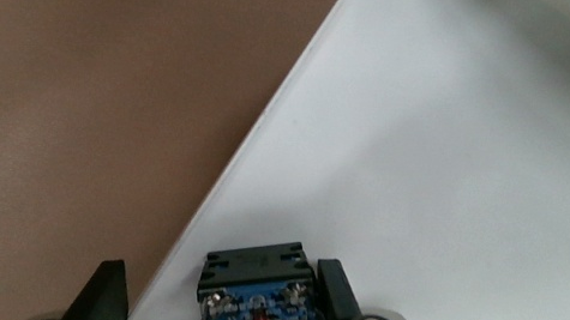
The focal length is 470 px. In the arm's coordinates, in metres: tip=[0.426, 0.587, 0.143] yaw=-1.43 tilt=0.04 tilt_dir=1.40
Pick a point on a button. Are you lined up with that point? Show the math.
Button: pixel (256, 319)
Where the gripper would land: (221, 278)
Offset right in the picture ≈ 0.012 m
Offset up in the picture ≈ -0.005 m
Picture right, in the arm's axes = (cos(yaw), sin(yaw)) = (cos(-1.43), sin(-1.43)) = (0.140, -0.990)
Picture up, in the arm's axes = (-sin(yaw), cos(yaw)) = (0.990, 0.140)
Move = offset right × picture right + offset up × picture up = 0.012 × (0.140, -0.990) + (-0.005) × (0.990, 0.140) = (-0.003, -0.013) m
Goal = tip + move = (0.426, 0.587) + (-0.003, -0.013) = (0.423, 0.574) m
Length of the move = √((-0.003)² + (-0.013)²) = 0.013 m
Lined up (within 0.02 m)? 0.013 < 0.02, so yes
